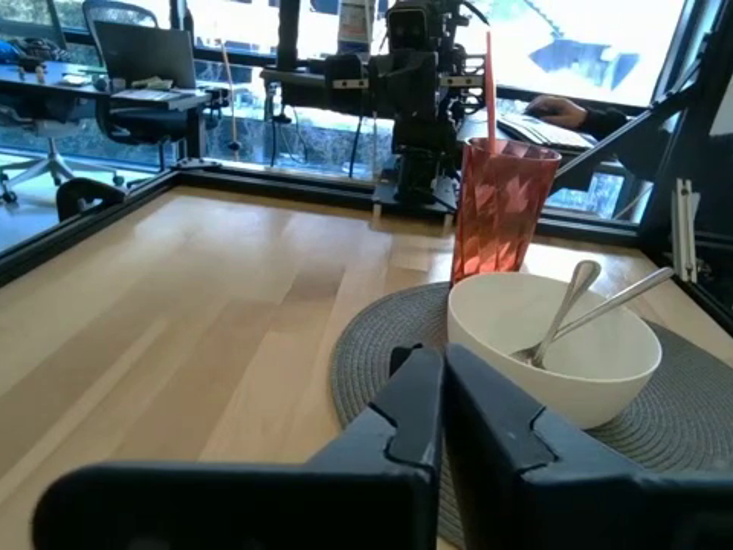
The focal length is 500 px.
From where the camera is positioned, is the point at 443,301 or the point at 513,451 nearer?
the point at 513,451

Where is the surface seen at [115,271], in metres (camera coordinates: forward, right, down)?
(0.494, -0.249, -0.004)

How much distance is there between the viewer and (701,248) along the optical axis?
70.8 centimetres

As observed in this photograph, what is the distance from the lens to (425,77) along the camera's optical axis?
574 millimetres

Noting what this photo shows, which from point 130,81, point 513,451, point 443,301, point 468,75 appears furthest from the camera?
point 130,81

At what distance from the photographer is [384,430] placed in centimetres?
6.6

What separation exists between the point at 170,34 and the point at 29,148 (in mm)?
1944

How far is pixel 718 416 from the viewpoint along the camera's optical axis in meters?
0.375

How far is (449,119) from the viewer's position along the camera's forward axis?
0.625 m

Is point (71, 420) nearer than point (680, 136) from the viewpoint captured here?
Yes

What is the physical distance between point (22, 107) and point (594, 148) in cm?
264.7

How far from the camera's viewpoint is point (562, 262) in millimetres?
650

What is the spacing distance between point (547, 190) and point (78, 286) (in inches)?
17.63

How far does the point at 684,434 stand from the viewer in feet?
1.158

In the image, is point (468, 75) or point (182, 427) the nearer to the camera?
point (182, 427)

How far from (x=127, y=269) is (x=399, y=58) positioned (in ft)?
1.257

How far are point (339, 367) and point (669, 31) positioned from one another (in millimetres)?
3255

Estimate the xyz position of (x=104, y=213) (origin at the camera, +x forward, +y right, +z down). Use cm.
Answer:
(59.2, -31.0, -7.3)

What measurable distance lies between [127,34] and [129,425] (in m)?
2.027

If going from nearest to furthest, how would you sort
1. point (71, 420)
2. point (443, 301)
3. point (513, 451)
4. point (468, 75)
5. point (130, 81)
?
point (513, 451)
point (71, 420)
point (443, 301)
point (468, 75)
point (130, 81)

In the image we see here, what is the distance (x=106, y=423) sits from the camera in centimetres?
31.0

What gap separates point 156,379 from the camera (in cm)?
35.3

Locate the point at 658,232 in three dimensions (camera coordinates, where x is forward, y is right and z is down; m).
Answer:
(0.689, 0.417, -0.060)
